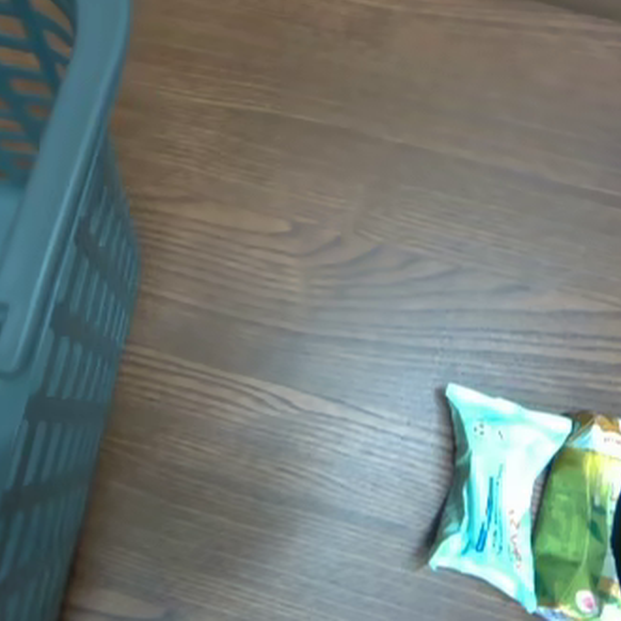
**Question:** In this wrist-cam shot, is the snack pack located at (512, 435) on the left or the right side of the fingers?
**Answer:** right

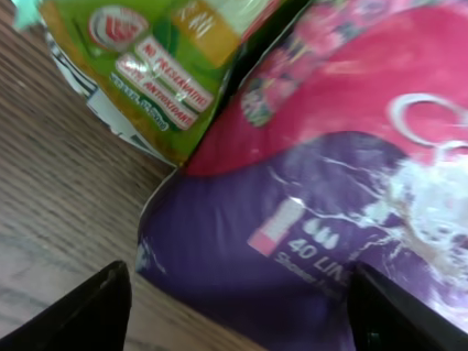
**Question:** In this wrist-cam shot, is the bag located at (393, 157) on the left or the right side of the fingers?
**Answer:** right

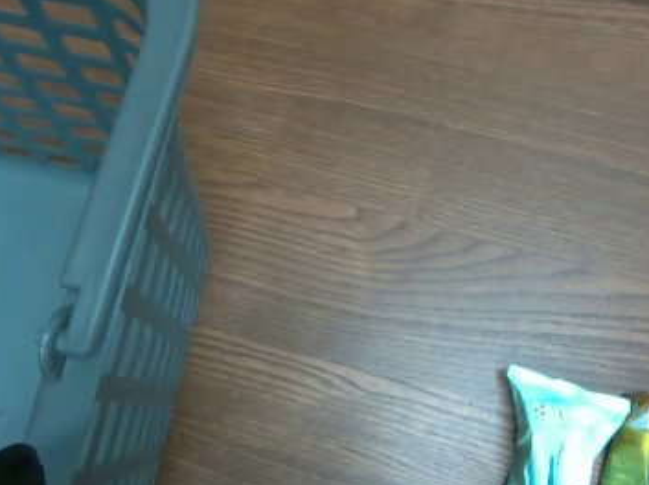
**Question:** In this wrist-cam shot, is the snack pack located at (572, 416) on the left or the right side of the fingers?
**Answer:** right

